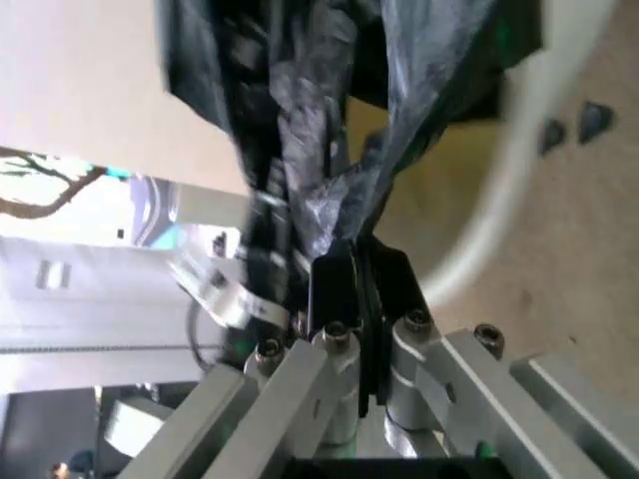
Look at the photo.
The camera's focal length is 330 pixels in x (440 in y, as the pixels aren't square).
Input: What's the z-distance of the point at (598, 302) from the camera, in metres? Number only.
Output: 0.46
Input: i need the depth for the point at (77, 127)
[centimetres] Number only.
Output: 58
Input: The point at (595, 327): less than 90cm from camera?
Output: yes
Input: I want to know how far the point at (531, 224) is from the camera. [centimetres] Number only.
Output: 55
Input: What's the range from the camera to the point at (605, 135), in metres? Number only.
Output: 0.47
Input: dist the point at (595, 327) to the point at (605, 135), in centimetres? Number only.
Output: 21
